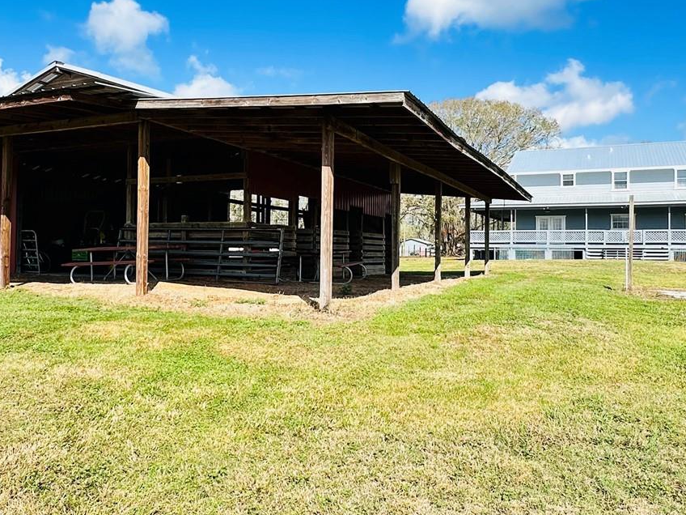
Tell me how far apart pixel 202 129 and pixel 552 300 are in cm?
615

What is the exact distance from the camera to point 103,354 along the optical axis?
5173mm

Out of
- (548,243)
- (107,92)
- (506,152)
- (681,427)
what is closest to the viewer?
(681,427)

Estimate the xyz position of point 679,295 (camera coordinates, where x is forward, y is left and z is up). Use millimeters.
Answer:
(11301, -6195, -674)

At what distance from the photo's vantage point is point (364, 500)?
3101 millimetres

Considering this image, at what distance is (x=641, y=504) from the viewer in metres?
3.13

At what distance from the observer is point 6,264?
905cm

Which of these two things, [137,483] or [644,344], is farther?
[644,344]

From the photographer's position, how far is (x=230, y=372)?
4863 mm

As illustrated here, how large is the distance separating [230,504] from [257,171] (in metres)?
9.22

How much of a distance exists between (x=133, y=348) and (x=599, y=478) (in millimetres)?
3950

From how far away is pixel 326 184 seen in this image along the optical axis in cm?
750

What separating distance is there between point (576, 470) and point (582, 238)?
28.7 m

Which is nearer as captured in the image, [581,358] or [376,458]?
[376,458]

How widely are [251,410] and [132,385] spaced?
41.5 inches

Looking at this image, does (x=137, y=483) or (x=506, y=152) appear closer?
(x=137, y=483)

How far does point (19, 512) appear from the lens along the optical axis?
9.40 ft

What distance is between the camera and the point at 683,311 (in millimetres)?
8944

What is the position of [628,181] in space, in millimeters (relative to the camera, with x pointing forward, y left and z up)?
(32040, -15128, 4105)

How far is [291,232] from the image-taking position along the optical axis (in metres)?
10.9

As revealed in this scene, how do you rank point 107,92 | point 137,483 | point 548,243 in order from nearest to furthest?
point 137,483 → point 107,92 → point 548,243

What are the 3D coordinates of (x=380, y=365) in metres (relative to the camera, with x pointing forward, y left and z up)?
(5.29, -0.32, -0.96)

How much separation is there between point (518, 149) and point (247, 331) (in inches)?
1364
